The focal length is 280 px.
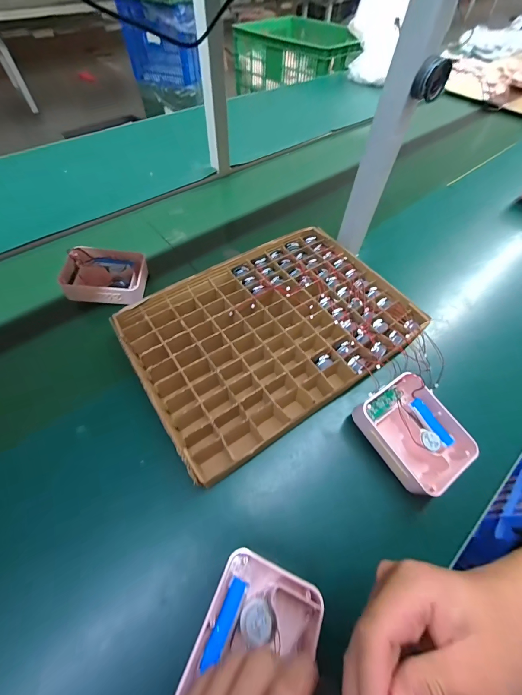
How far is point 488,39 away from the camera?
1.421 meters

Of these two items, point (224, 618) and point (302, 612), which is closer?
point (224, 618)

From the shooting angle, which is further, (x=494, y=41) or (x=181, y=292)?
(x=494, y=41)

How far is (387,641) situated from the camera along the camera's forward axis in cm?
15.2

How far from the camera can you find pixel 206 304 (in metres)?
0.445

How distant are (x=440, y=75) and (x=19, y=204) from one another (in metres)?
1.157

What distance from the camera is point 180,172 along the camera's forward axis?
54.12 inches

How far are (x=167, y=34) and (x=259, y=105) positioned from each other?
126.3cm

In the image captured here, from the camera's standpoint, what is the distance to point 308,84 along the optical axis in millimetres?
1309

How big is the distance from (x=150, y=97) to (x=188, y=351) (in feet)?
8.737

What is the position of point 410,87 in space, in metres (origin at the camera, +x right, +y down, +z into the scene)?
(0.185, -0.323, 0.344)

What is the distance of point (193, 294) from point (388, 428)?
1.146ft

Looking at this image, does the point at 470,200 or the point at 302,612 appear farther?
the point at 470,200

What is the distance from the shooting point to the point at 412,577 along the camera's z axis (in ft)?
0.575

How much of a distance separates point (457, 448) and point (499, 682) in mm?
260

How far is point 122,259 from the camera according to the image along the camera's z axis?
0.518 m

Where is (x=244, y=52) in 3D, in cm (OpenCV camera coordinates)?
(-8.4, -153.0, 143.7)

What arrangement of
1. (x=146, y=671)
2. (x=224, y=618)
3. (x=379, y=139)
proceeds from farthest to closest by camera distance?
(x=146, y=671) → (x=379, y=139) → (x=224, y=618)

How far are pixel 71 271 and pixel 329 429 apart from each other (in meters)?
0.499

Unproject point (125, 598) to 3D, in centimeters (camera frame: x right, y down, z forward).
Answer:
(-23.1, 42.7, 47.0)

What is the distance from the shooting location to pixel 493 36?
1428mm

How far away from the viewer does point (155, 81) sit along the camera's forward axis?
6.756 ft

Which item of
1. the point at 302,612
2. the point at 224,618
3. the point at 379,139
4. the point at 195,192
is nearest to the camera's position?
the point at 224,618
